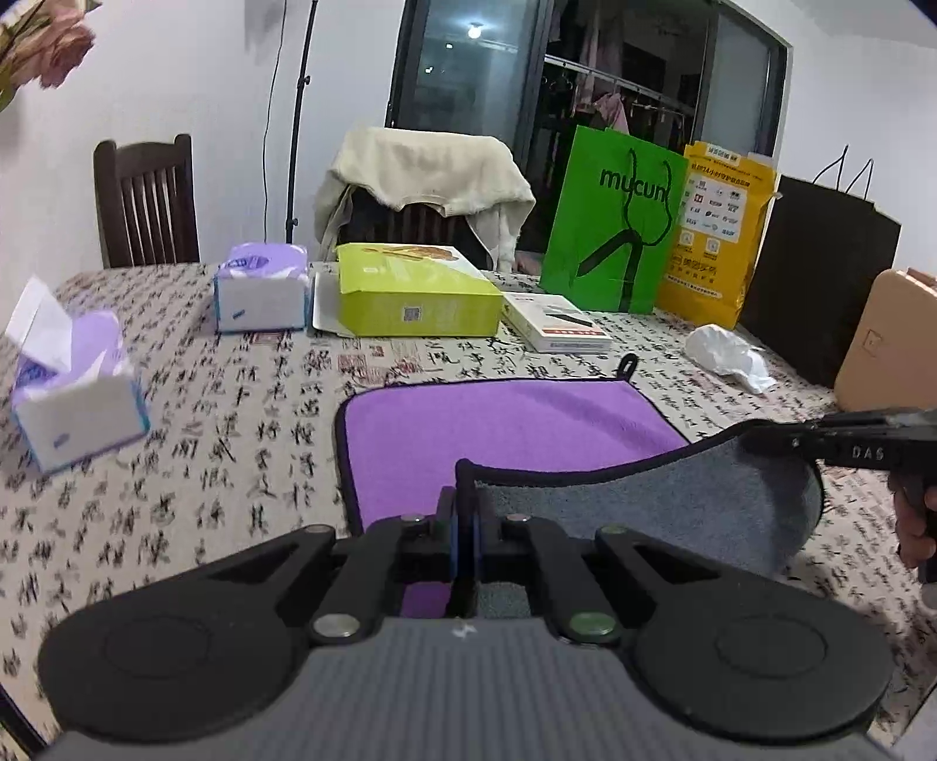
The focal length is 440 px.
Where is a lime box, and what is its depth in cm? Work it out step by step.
Pixel: (410, 293)
Edge pixels: (339, 290), (498, 290)
Size in pixels = 498 - 339 = 159 px
Physical size ≈ 16.6 cm
Depth = focal length * physical size / size in pixels = 440 * 16.6 / 159 = 45.9 cm
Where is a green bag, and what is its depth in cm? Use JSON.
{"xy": [621, 223], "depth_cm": 56.6}
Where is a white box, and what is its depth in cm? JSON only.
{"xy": [557, 331], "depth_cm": 47.0}
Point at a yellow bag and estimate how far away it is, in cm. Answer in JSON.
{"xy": [721, 235], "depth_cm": 58.9}
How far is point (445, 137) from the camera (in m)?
1.23
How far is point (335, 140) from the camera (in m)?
1.52
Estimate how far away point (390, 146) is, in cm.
116.6
